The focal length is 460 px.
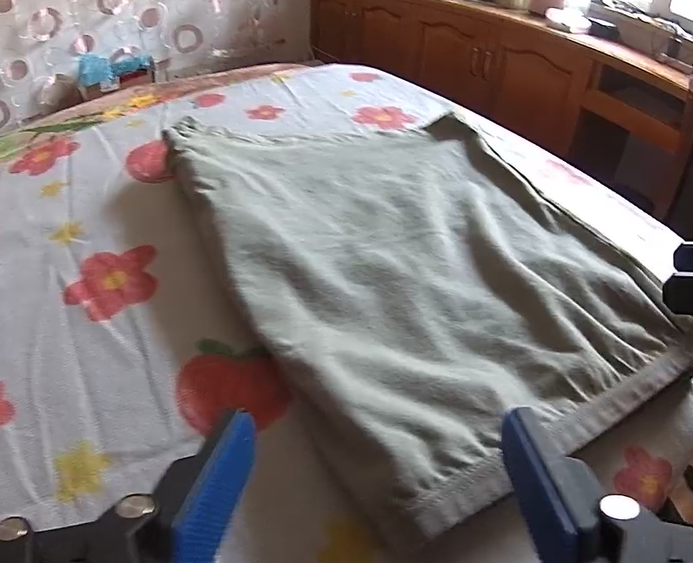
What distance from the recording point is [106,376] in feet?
0.592

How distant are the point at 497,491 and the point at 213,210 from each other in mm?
195

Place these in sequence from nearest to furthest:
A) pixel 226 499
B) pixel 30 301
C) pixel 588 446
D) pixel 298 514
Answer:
pixel 226 499, pixel 298 514, pixel 588 446, pixel 30 301

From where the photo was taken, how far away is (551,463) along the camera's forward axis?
8.3cm

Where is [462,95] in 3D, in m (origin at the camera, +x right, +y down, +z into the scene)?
(0.416, -0.691, 1.577)

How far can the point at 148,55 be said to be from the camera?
1.771 meters

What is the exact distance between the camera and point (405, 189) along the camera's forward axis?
284 mm

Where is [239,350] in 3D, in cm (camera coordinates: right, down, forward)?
(-4.7, 2.9, 19.6)

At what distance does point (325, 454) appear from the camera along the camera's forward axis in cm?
15.8

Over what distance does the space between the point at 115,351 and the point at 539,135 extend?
1490 millimetres

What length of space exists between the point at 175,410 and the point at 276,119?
27.0 cm

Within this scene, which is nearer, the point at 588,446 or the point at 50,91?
the point at 588,446

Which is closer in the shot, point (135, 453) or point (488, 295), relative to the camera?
point (135, 453)

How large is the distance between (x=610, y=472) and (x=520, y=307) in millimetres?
87

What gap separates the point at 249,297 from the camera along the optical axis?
0.204 metres

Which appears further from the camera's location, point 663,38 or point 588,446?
point 663,38

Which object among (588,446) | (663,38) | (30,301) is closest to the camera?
(588,446)

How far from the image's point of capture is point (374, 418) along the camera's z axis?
15.8 centimetres

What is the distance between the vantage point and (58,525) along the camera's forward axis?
0.129m

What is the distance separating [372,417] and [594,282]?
142mm

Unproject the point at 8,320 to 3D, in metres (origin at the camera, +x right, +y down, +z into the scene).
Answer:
(-0.183, 0.018, 0.201)

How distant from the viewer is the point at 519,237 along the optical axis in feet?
0.814

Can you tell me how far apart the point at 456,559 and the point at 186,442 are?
0.106 meters
